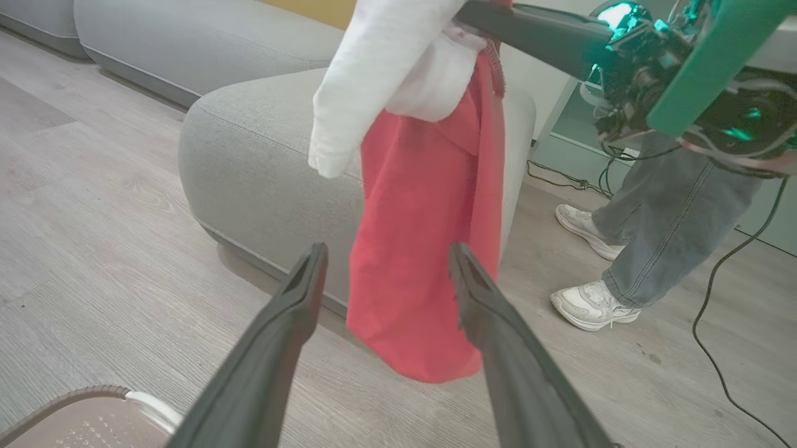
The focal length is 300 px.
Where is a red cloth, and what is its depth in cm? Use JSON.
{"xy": [433, 162], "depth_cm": 20.4}
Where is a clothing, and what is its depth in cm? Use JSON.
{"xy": [402, 64], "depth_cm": 15.5}
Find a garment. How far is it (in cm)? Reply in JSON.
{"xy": [679, 204], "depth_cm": 61.7}
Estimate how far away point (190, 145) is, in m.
0.508
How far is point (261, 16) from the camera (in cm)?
109.5
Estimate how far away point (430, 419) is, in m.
0.515
